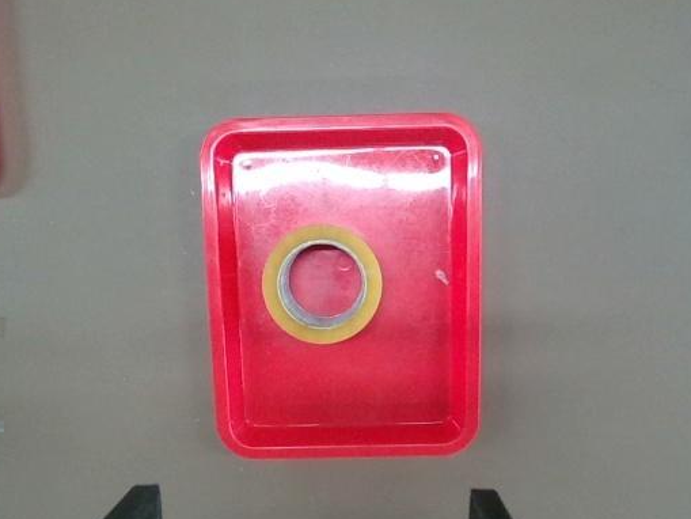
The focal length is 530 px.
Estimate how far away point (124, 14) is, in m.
0.505
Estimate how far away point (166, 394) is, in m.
0.558
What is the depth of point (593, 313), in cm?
53.7
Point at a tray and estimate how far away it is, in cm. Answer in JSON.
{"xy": [447, 377], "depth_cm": 54.6}
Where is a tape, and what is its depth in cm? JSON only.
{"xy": [322, 333], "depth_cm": 49.1}
